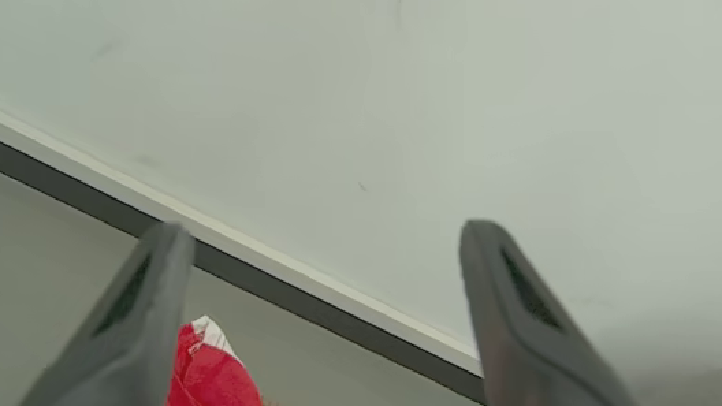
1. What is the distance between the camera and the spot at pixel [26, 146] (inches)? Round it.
Approx. 26 in.
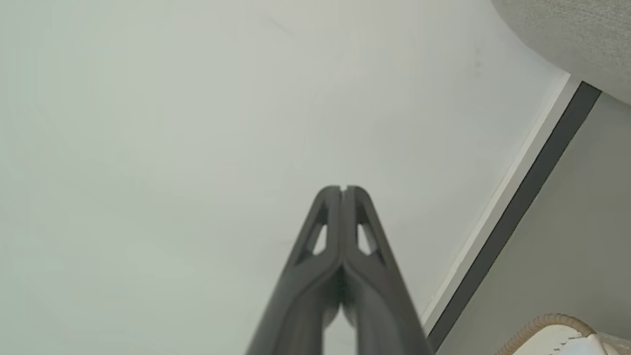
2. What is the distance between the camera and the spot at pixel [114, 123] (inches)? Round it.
Approx. 23 in.
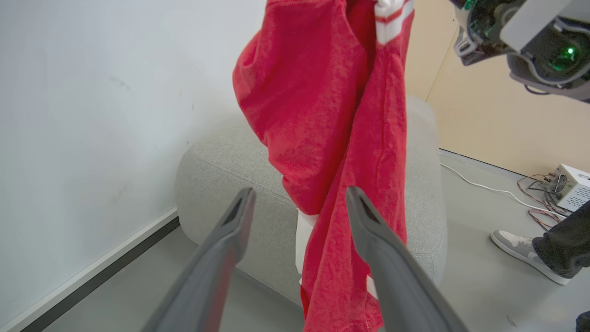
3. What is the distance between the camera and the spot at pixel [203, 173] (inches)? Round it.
Approx. 19 in.
